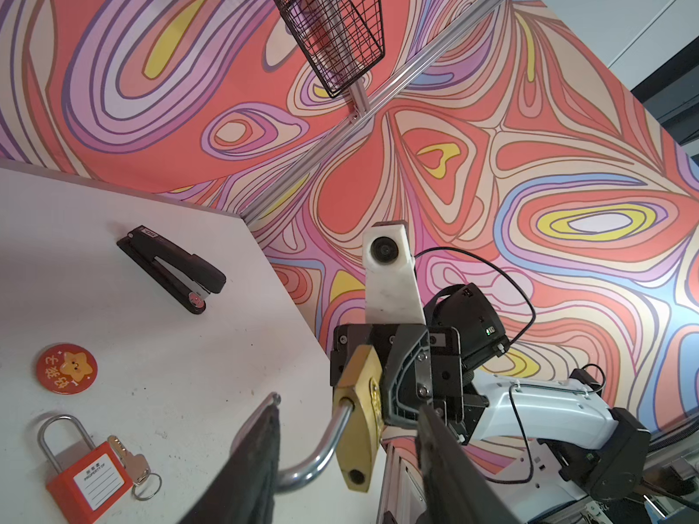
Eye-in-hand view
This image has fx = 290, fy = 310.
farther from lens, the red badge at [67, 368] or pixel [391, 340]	the red badge at [67, 368]
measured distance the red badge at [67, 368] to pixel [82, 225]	20 cm
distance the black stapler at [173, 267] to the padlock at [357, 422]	46 cm
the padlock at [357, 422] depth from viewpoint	13 cm
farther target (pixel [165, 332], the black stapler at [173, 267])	the black stapler at [173, 267]
